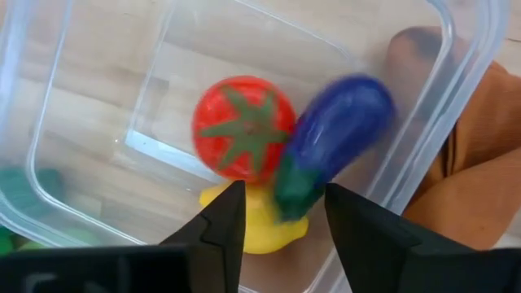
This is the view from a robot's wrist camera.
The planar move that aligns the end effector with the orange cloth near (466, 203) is 3.2 inches to the right and 0.3 inches down.
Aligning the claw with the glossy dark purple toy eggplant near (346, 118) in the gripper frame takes 1.0 inches to the right and 1.1 inches up.
